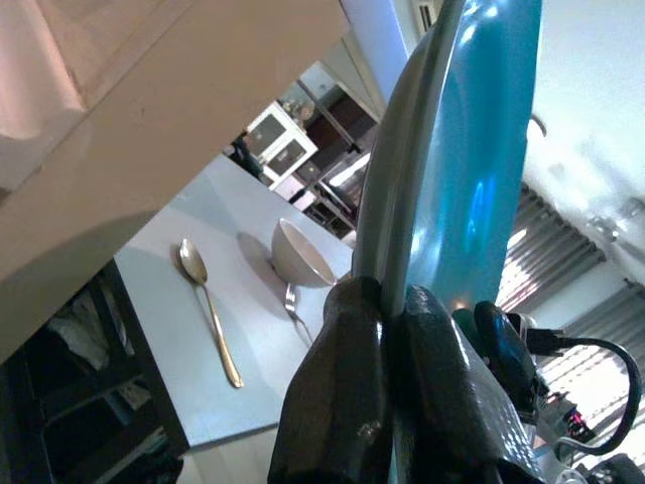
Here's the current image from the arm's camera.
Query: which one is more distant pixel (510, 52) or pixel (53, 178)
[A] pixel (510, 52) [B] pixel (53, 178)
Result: B
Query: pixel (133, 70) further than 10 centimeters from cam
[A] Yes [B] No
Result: A
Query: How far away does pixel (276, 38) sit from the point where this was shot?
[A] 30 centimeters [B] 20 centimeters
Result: A
